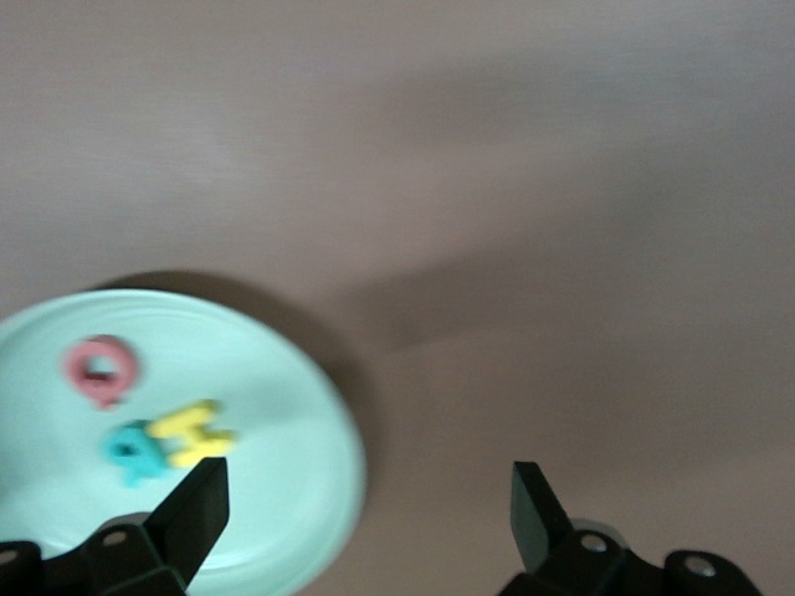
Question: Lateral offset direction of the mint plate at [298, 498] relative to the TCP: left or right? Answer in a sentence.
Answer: From the hand's current position, the mint plate at [298, 498] is to the left.

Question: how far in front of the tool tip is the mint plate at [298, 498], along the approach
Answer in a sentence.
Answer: Depth-wise, along the approach, the mint plate at [298, 498] lies in front of the fingers by 10.2 cm.

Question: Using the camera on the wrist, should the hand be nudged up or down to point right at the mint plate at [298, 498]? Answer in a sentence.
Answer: As shown by the wrist cam, the gripper reaches the mint plate at [298, 498] in aim by moving down.

